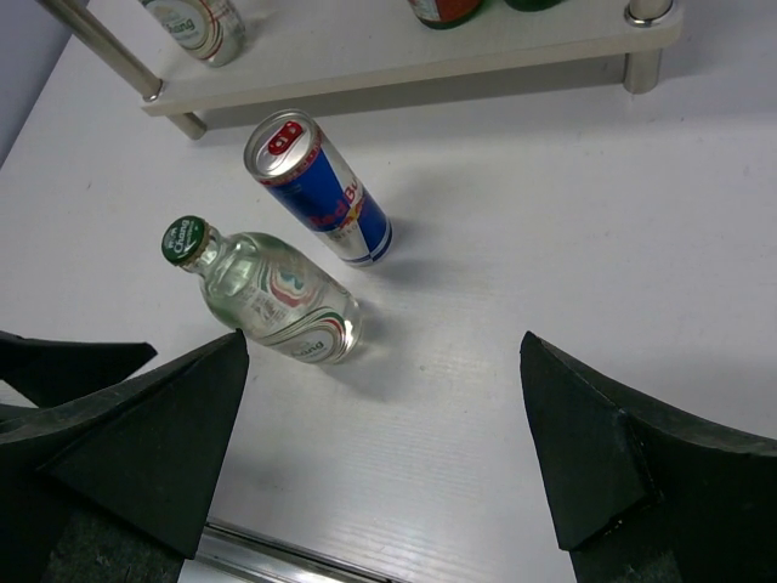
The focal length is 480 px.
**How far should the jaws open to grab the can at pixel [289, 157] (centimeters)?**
4.9 cm

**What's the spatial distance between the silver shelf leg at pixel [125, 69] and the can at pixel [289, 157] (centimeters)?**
29.5 cm

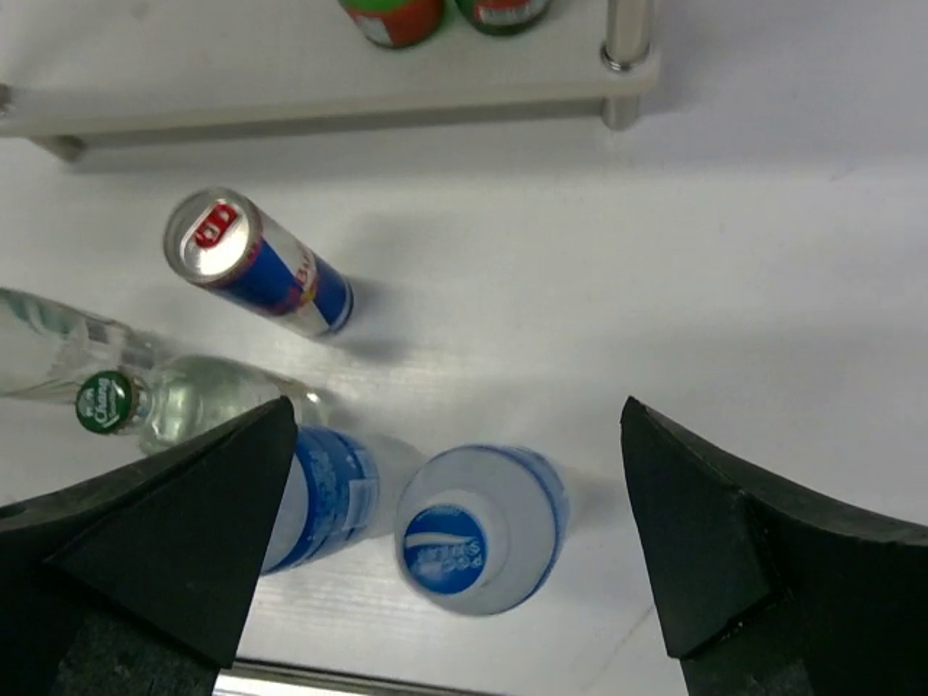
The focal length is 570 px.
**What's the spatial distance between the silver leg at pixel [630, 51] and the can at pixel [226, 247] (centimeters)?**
24.8 cm

